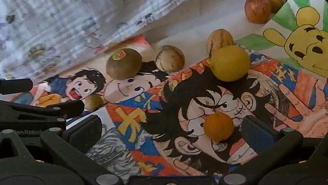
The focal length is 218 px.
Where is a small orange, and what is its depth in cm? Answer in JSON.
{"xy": [218, 126], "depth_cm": 24.7}
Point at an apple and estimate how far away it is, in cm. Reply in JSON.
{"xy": [258, 9], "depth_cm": 43.5}
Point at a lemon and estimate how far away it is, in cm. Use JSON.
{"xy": [230, 64], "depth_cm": 31.3}
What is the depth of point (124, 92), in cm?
35.0
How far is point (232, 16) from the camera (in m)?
0.49
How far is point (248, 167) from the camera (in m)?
0.06
